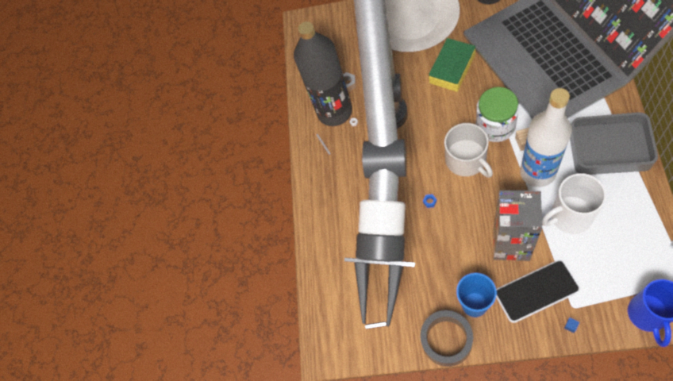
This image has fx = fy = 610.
At what distance from the camera does the surface at [259, 172] appear? Report lengths in m. Format: JSON Answer: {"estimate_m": 2.21}
How far into the scene is the mug at [658, 305], counting from the camera? Report lengths in m. Format: JSON Answer: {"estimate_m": 1.16}
Quick one: the surface at [61, 129] nearer the lens than the jar at [498, 113]? Format: JSON Answer: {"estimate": false}
Can you tell me which is farther away, the bottle at [547, 142] or the surface at [535, 28]? Format: JSON Answer: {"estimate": "surface at [535, 28]"}
Camera-to-surface at [496, 302] range? Report lengths in m. Format: JSON Answer: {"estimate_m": 1.22}
